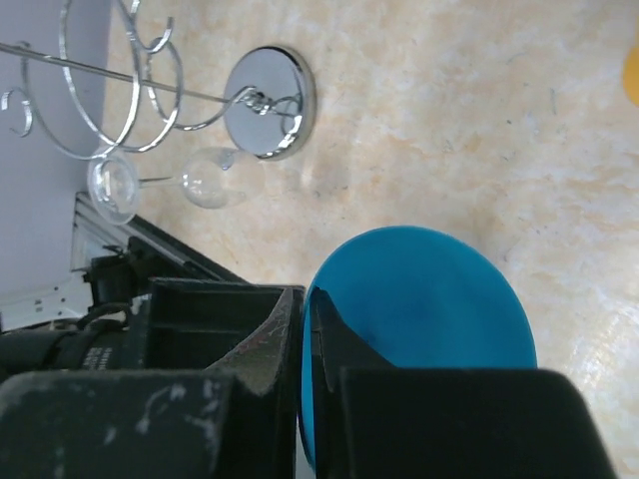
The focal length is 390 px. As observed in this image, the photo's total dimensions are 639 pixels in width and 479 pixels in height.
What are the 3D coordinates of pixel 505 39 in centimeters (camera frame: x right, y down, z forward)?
(17.6, -19.3, 36.6)

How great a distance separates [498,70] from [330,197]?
0.226 m

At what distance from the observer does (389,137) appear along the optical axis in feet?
1.448

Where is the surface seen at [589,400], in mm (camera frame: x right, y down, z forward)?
(258, 151, 369)

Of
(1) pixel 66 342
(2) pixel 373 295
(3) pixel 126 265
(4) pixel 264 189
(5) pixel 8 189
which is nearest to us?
(2) pixel 373 295

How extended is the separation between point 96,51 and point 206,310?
0.742m

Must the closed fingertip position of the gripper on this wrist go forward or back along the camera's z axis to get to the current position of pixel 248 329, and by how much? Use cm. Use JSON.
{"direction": "forward", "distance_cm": 5.9}

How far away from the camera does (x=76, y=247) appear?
862mm

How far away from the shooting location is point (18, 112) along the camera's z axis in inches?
27.21

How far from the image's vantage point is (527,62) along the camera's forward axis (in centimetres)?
35.9

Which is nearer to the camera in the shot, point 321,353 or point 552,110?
point 321,353

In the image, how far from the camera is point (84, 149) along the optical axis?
797 mm

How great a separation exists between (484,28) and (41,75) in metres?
0.736

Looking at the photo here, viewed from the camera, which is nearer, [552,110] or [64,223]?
[552,110]

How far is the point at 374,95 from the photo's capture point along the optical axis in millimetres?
444

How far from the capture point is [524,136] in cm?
36.9

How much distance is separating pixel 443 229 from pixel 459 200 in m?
0.035

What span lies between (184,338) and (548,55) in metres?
0.383

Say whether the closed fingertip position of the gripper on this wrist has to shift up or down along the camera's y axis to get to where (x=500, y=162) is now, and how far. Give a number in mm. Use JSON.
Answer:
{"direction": "up", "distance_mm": 100}

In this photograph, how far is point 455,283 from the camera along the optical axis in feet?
0.524

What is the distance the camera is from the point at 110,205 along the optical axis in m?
0.342

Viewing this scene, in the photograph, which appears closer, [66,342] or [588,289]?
[66,342]

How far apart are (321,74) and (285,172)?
5.18 inches

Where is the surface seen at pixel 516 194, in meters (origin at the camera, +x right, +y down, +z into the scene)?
(0.193, -0.048, 0.379)

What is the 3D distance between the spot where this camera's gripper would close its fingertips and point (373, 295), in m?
0.032

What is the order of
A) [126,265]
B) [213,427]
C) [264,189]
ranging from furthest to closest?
[126,265]
[264,189]
[213,427]

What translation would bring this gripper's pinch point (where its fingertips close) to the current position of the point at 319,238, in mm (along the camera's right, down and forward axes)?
(3, -26, 363)
